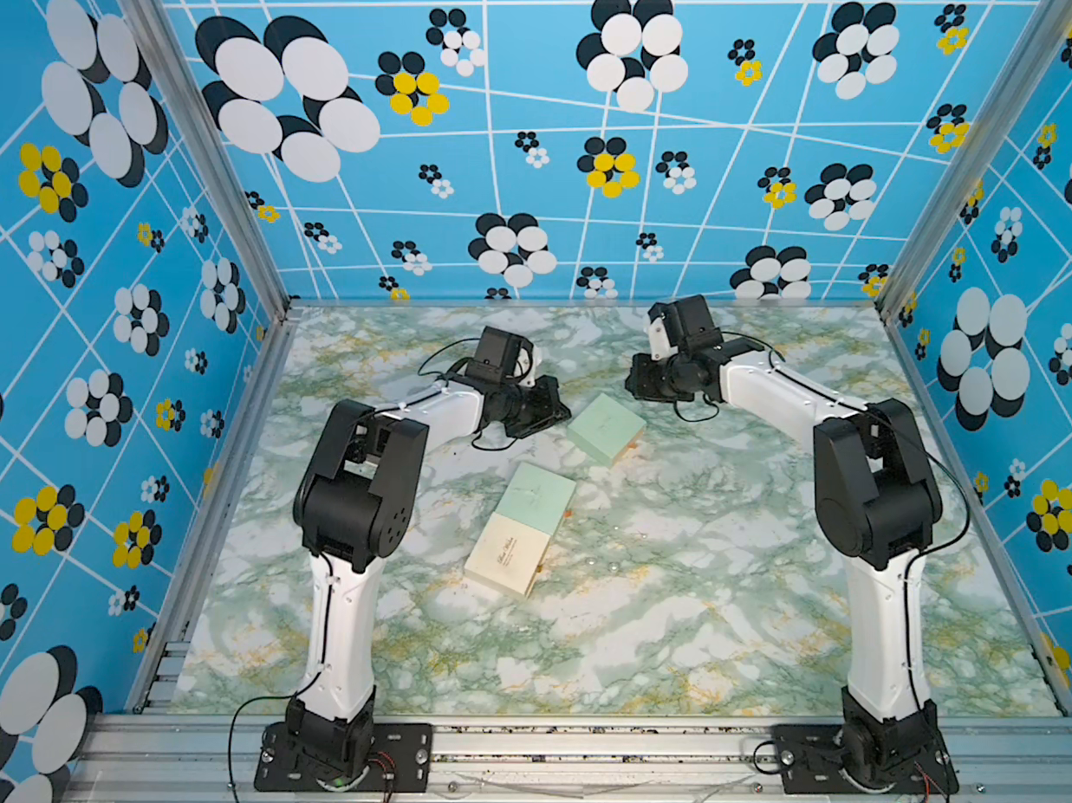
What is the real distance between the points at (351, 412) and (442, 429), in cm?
11.9
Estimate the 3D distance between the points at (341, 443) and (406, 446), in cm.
6.3
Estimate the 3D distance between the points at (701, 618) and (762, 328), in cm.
55.6
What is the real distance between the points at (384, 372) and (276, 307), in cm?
29.8
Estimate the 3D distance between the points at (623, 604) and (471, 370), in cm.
38.2
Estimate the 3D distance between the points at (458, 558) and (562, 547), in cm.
15.1
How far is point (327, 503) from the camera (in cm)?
57.5
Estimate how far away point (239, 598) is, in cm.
88.1
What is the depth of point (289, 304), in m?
1.258
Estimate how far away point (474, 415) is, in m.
0.759
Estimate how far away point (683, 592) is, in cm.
87.8
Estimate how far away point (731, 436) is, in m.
1.037
